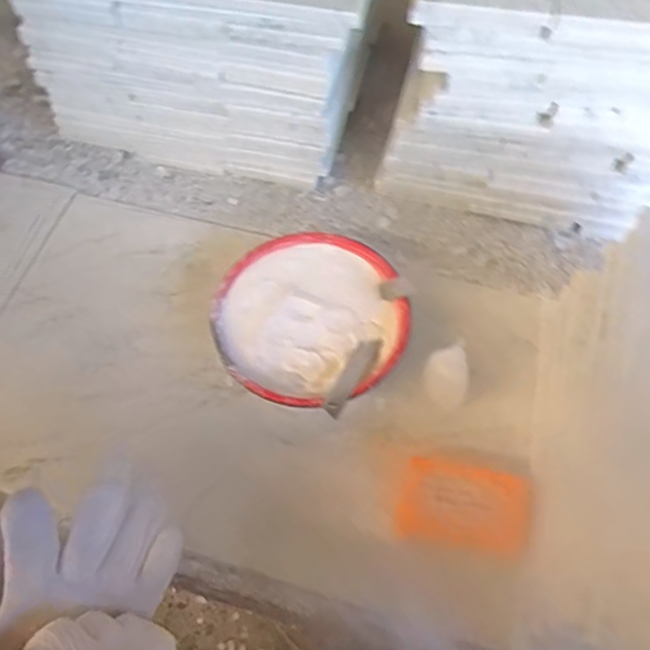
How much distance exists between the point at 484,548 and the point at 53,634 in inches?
11.93

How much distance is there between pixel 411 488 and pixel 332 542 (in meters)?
0.07

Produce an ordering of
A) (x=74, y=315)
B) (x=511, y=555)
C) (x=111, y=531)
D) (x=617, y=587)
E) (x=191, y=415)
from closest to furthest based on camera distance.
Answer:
(x=617, y=587) → (x=111, y=531) → (x=511, y=555) → (x=191, y=415) → (x=74, y=315)

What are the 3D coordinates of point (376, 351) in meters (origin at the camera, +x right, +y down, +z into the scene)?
(0.044, 0.023, 0.513)

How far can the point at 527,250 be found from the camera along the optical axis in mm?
614

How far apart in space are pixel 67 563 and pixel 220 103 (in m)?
0.43

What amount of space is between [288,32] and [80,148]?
1.001ft

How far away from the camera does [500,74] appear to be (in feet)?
1.61

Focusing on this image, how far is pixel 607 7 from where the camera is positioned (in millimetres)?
443

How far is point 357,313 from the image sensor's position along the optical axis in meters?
0.54

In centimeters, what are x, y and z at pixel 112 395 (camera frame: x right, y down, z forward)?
(-19.1, 6.3, 53.9)

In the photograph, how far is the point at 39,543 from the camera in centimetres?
35.4

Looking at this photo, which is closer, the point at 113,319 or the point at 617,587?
the point at 617,587

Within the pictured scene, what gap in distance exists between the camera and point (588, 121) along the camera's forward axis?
51.4cm

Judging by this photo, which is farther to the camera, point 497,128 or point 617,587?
point 497,128

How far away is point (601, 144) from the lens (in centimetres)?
53.2

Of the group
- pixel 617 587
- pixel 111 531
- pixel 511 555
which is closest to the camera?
pixel 617 587

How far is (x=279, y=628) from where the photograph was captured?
3.763ft

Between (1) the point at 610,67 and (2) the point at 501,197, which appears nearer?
(1) the point at 610,67

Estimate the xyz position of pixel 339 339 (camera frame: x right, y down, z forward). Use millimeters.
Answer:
(13, 13, 520)

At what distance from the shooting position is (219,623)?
3.791 feet

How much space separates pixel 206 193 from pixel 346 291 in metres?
0.21

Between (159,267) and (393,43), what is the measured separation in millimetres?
430
